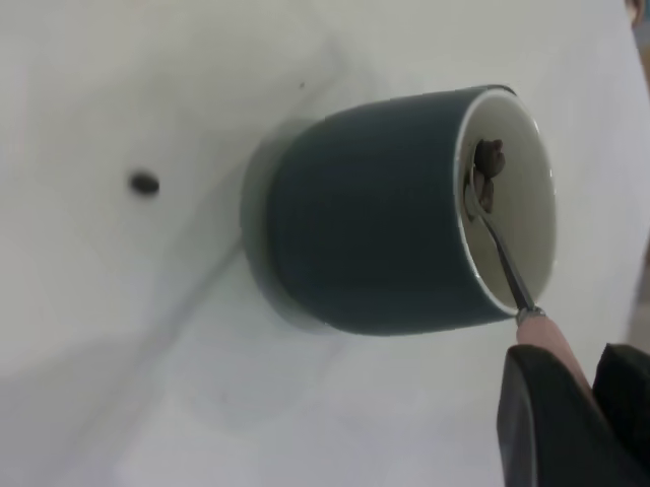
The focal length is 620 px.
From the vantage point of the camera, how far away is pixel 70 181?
0.646ft

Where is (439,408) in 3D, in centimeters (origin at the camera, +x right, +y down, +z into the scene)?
(5.8, 8.5, 33.5)

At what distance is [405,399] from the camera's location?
12.36 inches

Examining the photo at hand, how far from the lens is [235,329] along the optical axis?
0.785 feet

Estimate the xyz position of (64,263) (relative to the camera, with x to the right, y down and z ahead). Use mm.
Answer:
(-82, 4, 193)

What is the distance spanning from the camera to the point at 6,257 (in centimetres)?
18.1

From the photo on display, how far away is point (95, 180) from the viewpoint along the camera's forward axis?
20.3cm

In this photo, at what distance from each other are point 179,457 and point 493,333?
0.758 ft

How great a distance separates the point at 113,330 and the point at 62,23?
99 mm

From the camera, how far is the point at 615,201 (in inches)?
23.29

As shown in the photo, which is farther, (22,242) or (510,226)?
(510,226)

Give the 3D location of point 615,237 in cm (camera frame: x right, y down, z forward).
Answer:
(26.2, -1.2, 58.0)

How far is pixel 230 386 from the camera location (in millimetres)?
235

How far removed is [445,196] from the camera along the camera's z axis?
0.637ft

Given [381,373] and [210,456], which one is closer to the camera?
[210,456]

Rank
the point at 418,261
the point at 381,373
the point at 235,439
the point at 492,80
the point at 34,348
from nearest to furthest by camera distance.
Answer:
1. the point at 34,348
2. the point at 418,261
3. the point at 235,439
4. the point at 381,373
5. the point at 492,80

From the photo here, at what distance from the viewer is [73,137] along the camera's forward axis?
19.9 cm

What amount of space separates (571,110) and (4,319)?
0.478 metres

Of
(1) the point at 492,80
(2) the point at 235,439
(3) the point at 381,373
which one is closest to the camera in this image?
(2) the point at 235,439

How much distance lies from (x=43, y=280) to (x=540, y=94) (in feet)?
1.335

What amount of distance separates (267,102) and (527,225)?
4.65 inches

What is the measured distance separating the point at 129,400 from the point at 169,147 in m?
0.089

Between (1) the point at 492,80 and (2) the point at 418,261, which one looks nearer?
(2) the point at 418,261
